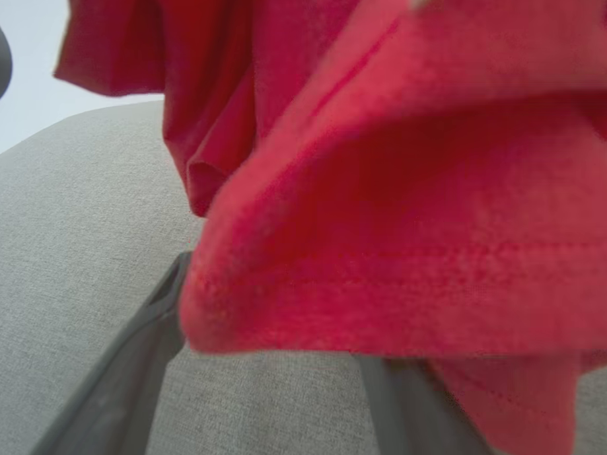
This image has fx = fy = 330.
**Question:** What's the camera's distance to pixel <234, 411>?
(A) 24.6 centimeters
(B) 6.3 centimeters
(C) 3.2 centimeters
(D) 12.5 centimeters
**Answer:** D

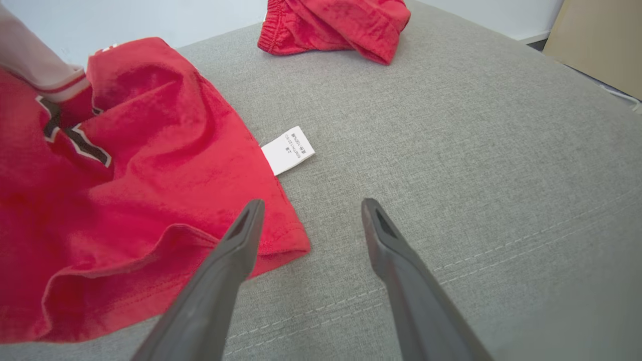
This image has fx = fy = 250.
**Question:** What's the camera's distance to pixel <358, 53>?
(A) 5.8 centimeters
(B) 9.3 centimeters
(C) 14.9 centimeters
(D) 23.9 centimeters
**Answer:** D

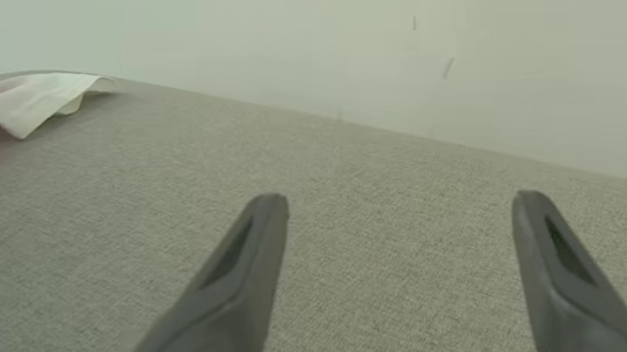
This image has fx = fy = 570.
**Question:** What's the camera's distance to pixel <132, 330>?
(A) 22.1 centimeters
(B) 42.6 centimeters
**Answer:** A

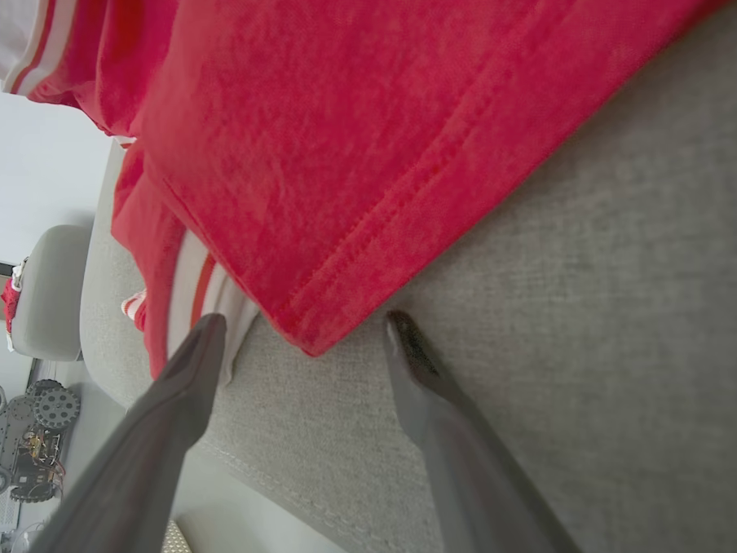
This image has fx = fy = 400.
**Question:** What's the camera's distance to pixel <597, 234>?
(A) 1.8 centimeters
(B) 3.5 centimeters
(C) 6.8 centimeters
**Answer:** C

